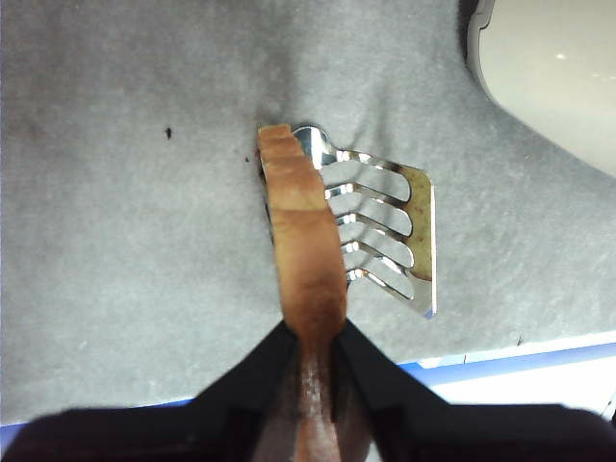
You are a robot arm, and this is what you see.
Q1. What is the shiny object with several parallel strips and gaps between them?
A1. It appears to be the slotted metal part of a hand tool or utensil.

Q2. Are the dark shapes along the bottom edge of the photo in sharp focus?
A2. No, the dark shapes along the bottom edge are blurred.

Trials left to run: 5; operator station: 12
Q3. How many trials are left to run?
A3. There are 5 trials left to run.

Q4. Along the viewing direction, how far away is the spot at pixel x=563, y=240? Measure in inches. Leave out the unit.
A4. 13.6

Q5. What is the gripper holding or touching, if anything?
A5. A long brown handle-like piece

